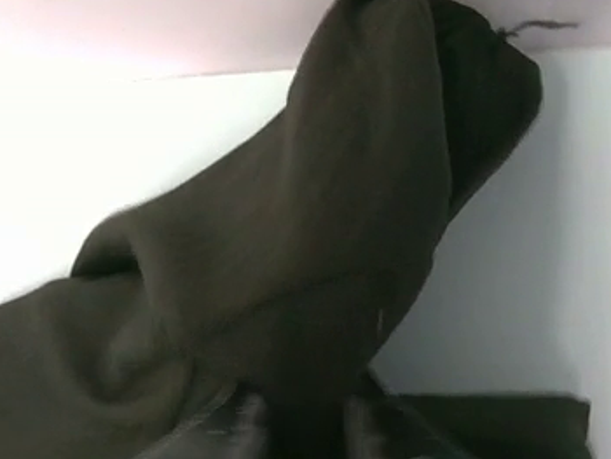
> Tell me: pixel (74,13) or the bunched cloth located at (288,264), which is nearer the camera? Use a full sentence.
Comparing pixel (74,13) and the bunched cloth located at (288,264), the smaller distance from the camera belongs to the bunched cloth located at (288,264).
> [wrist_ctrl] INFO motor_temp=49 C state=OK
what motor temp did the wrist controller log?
The wrist controller logged a motor temp of 49 C.
> I need to know if pixel (582,192) is closer than 5 inches to the camera. Return a boolean.
False
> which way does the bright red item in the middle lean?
it's not red, it's dark olive-brown; leans up and right
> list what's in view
dark cloth, loose thread, pale surface, blurry gripper parts
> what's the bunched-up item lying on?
The dark cloth is lying on a white surface.
> please estimate depth for pixel (198,47)
Use inches. Tell me briefly.
The distance from the camera to pixel (198,47) is 9.3 inches.
> how far pixel (334,74) from the bunched cloth located at (288,264)
Use inches. Use a full sentence.
The vector from pixel (334,74) to the bunched cloth located at (288,264) has a length of 1.9 inches.
